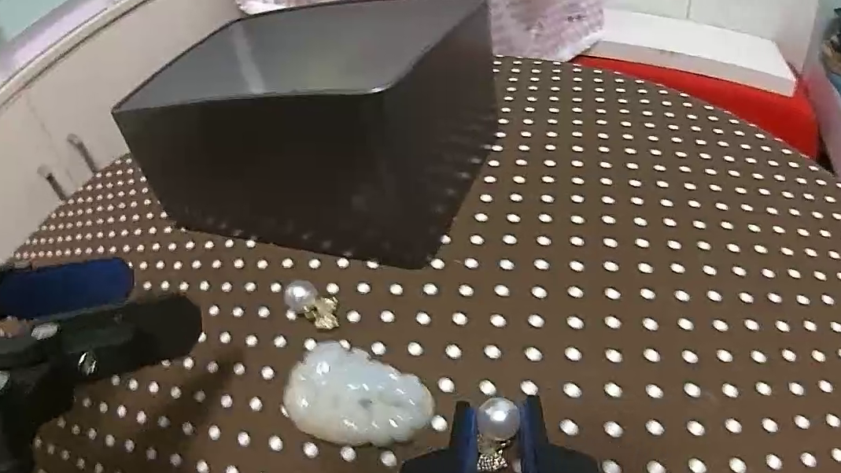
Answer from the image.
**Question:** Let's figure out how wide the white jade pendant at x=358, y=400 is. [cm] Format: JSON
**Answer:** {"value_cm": 2.6}

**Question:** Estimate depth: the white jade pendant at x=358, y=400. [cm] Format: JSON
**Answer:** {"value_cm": 13.0}

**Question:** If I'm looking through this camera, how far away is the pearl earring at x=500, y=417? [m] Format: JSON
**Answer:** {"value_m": 0.119}

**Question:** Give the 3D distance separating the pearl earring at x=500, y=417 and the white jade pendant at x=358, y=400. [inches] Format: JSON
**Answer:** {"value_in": 1.6}

